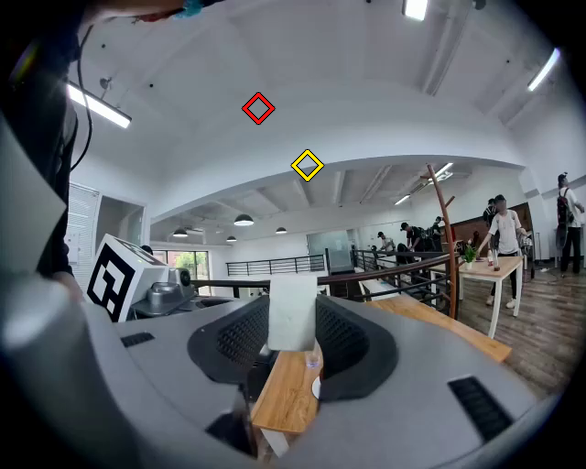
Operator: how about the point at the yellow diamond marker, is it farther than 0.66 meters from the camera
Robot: Yes.
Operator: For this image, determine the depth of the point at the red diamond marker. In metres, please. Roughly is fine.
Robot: The point at the red diamond marker sits about 1.6 meters away.
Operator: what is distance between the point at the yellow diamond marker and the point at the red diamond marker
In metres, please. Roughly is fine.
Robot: They're about 1.3 meters apart.
